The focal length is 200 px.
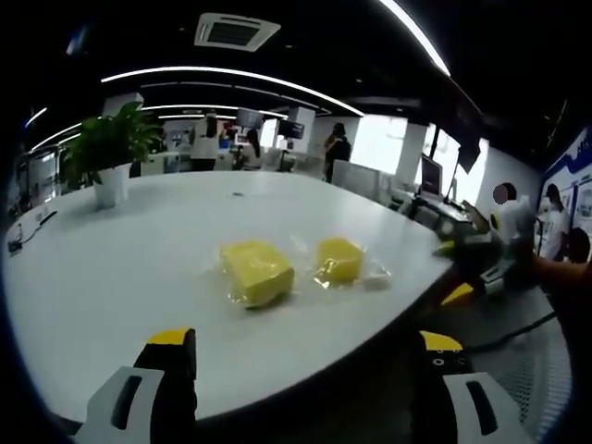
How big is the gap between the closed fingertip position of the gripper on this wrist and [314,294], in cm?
14.4

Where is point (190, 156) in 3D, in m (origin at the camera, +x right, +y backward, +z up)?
(-1.694, -2.309, 1.235)

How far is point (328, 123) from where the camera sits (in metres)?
5.70

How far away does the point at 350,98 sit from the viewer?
3.92 m

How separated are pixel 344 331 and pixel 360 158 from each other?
5.87 m

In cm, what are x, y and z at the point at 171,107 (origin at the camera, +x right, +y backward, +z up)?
(-425.4, -399.0, 422.8)

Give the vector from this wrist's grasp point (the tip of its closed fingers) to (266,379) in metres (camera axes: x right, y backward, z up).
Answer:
(-0.033, -0.019, -0.075)

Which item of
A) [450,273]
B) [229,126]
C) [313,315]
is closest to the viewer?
[313,315]

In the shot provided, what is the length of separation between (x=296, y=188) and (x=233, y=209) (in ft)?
1.46

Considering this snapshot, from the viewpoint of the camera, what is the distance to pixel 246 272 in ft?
0.71

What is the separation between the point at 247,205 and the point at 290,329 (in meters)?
0.43

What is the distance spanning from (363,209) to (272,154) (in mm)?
2507

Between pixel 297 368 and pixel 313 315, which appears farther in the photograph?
pixel 313 315

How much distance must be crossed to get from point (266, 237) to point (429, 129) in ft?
17.81

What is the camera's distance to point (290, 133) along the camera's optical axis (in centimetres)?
341.2

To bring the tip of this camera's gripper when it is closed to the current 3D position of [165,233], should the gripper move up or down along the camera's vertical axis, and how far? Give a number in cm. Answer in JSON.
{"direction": "up", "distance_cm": 6.6}

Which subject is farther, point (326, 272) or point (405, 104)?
point (405, 104)

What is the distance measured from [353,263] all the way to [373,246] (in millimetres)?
179

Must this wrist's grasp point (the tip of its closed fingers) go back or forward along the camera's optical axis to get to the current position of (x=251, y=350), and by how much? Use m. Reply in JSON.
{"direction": "forward", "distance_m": 0.044}

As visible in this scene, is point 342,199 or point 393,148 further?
point 393,148

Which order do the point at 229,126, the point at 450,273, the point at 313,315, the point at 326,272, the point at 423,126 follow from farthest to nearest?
the point at 229,126
the point at 423,126
the point at 450,273
the point at 326,272
the point at 313,315

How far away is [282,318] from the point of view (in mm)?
216

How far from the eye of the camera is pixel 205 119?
203.0cm

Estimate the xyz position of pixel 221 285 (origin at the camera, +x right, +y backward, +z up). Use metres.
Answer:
(-0.113, -0.242, -0.059)

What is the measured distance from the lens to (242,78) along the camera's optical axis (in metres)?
3.28

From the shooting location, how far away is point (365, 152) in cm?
510.2

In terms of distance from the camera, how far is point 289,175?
4.039ft
